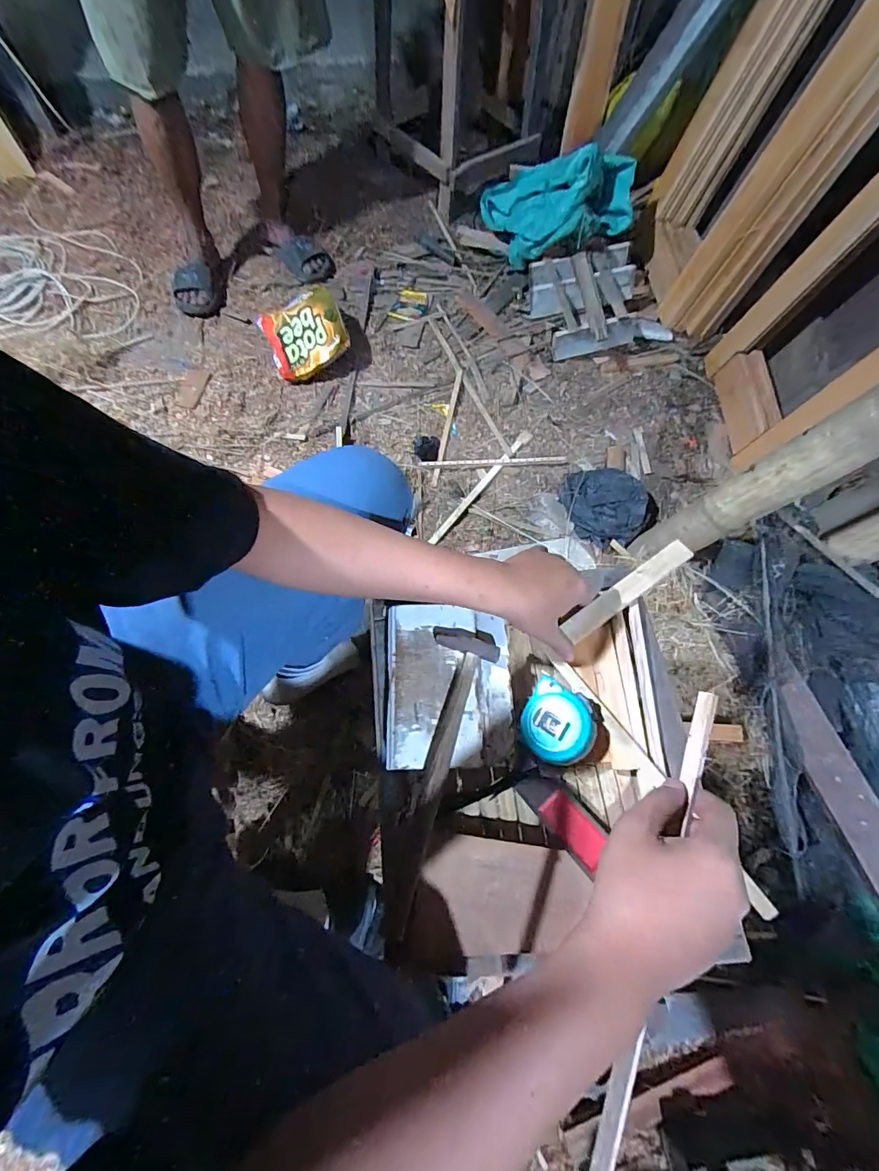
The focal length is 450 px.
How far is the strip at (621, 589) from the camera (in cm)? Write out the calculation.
Edges: (565, 636), (686, 546)
Real span ~ 18.0 cm
Span in pixels = sqrt((686 - 565)**2 + (636 - 546)**2) = 151 px
Depth = focal length * real span / span in pixels = 450 * 18.0 / 151 = 53.6 cm
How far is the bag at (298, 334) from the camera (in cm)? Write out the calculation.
Edges: (302, 290), (333, 363)
Real span ~ 20.3 cm
Span in pixels = sqrt((333 - 302)**2 + (363 - 290)**2) = 79 px
Depth = focal length * real span / span in pixels = 450 * 20.3 / 79 = 115.6 cm
